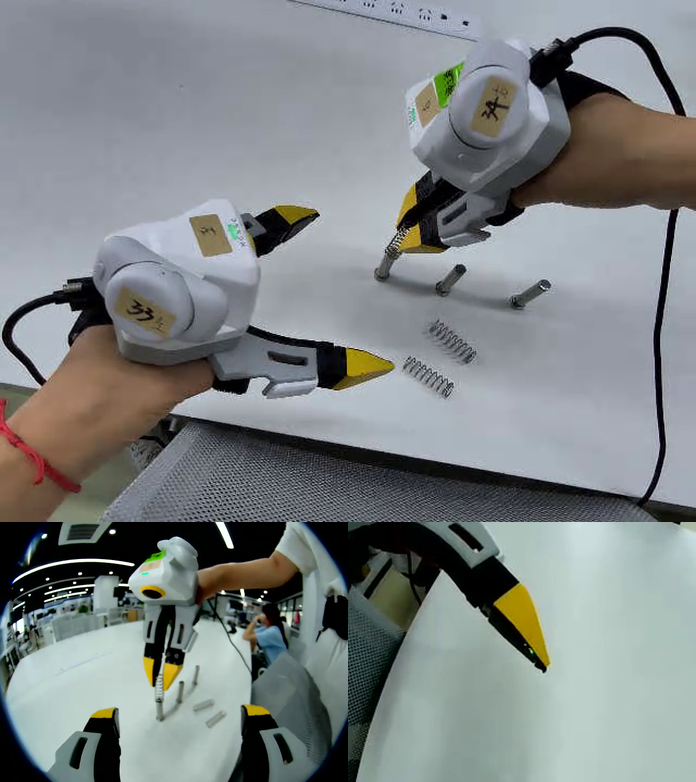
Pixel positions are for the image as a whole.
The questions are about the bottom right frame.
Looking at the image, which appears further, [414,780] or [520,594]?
[414,780]

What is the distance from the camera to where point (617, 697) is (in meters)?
0.232

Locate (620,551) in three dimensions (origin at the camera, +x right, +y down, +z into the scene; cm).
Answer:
(17.0, -18.2, 37.4)

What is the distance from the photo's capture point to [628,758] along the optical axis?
0.198m

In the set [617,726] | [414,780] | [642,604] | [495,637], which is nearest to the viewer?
[414,780]

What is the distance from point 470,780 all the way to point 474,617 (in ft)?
0.607

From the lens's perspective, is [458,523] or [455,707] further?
[455,707]

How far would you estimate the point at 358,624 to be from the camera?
0.761ft

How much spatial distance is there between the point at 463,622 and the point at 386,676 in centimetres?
12.0

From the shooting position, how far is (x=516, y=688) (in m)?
0.239

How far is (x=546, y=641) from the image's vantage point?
0.268m

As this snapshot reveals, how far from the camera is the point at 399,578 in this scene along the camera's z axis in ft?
5.003

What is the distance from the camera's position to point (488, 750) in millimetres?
205

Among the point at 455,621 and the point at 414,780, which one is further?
the point at 455,621

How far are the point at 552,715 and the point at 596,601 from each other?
0.166 metres

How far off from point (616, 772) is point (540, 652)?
14.7cm

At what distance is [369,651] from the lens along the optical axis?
24.6 centimetres

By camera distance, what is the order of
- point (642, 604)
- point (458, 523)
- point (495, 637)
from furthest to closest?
point (642, 604) → point (495, 637) → point (458, 523)

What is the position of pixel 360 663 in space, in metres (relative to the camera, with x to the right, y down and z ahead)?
(-0.188, 0.006, 0.238)

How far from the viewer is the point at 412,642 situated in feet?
0.892

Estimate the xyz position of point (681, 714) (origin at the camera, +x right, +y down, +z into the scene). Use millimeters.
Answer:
(180, 62, 219)

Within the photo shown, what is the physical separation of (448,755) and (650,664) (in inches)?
9.50

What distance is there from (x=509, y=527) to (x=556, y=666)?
306 mm
